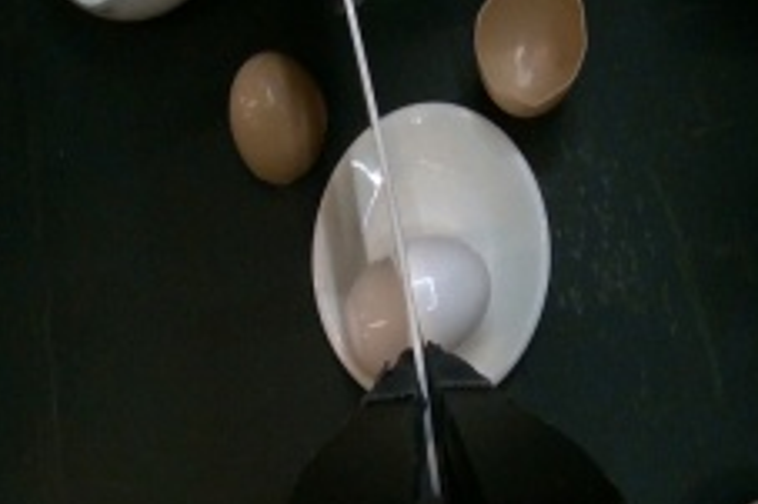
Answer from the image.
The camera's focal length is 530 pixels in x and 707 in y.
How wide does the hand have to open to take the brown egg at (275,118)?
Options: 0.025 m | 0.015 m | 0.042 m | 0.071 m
0.042 m

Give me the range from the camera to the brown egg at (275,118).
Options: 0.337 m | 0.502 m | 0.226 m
0.226 m

